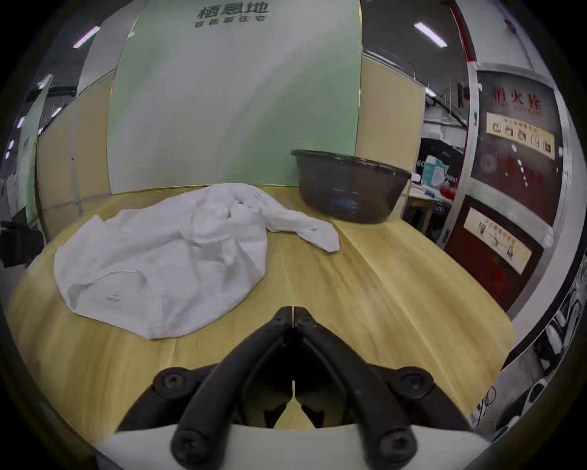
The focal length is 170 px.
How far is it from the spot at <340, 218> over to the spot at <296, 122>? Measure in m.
approx. 0.413 m
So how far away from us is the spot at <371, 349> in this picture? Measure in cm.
approx. 14.2 cm
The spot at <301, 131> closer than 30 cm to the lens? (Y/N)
N
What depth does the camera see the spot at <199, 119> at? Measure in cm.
approx. 48.8 cm
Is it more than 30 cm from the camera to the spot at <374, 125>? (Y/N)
Y
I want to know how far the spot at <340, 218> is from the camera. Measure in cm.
approx. 42.7 cm
